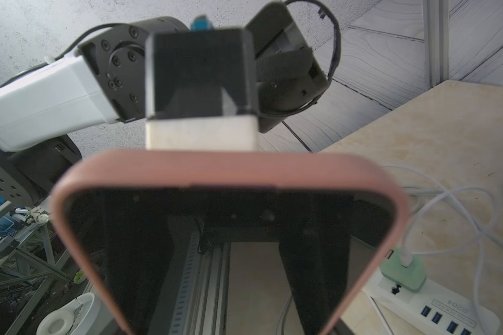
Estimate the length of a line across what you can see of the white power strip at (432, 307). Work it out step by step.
True span: about 5.4 cm
Edge pixels: (418, 329), (445, 288)
Apparent span = sqrt((445 - 418)^2 + (329 - 288)^2) = 49 px
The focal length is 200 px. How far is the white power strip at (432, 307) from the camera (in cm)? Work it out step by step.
Depth = focal length * true span / apparent span = 200 * 5.4 / 49 = 22.0 cm
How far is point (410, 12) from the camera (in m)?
0.47
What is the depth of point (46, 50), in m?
0.48
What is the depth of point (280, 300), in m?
0.06
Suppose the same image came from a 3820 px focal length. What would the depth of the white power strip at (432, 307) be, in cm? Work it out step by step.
Depth = focal length * true span / apparent span = 3820 * 5.4 / 49 = 421.0 cm
